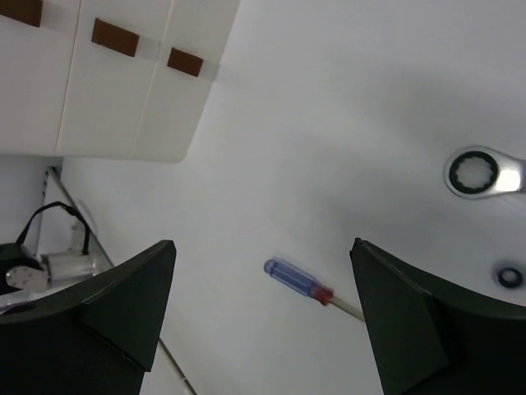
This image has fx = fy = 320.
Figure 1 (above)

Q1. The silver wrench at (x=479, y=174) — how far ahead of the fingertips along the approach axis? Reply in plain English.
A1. In the gripper's forward direction, the gap from the tips to the silver wrench at (x=479, y=174) measures 2.7 in.

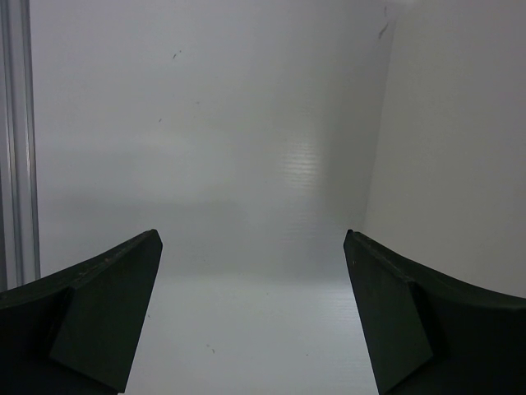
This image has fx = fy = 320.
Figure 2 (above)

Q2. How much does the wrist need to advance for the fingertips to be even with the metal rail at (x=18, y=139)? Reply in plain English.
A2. The along-axis distance from the fingertips to the metal rail at (x=18, y=139) works out to 6.6 in.

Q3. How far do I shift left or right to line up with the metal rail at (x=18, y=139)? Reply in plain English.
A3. The side-to-side move that centers the gripper on the metal rail at (x=18, y=139) is 9.4 in left.

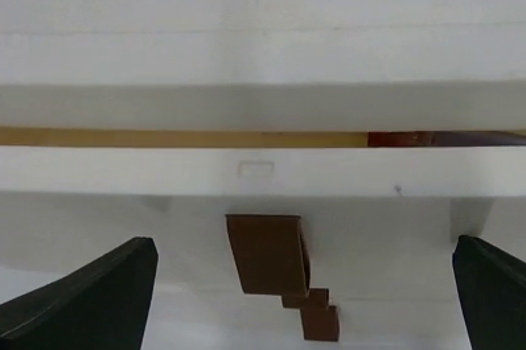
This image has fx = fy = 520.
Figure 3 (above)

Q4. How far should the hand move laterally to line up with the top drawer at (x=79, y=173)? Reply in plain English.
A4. Compared with the fingertips, the top drawer at (x=79, y=173) sits off to the side by 2.1 in left.

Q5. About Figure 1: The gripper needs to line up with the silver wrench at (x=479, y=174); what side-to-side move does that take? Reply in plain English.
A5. The arm's lateral step to align the jaws with the silver wrench at (x=479, y=174) is 5.6 in right.

